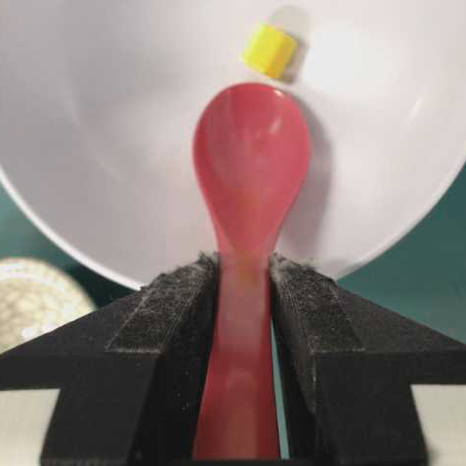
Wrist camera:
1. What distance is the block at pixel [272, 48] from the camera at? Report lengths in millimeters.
199 millimeters
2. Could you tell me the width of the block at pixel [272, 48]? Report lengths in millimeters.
16 millimeters
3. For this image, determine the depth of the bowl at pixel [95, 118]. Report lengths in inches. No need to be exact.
8 inches
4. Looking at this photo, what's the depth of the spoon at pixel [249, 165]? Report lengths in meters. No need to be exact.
0.19 meters
